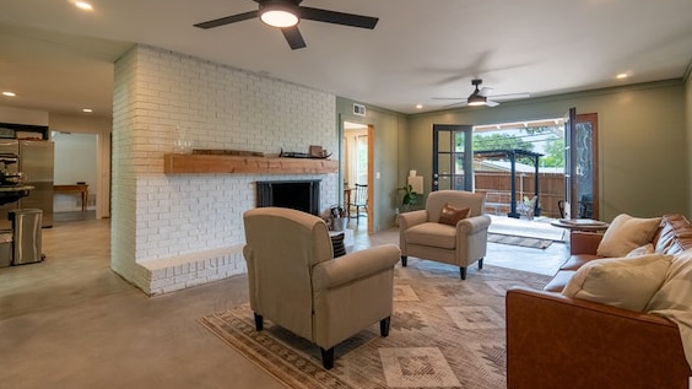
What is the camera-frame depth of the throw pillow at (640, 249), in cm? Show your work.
Edge pixels: (626, 256), (654, 252)
True size across the line of sight: about 19.0 cm
Size in the image = sqrt((654 - 626)^2 + (256 - 252)^2) = 28 px
Focal length: about 330 px
Distance from the camera = focal length * true size / size in the image = 330 * 19.0 / 28 = 223.9 cm
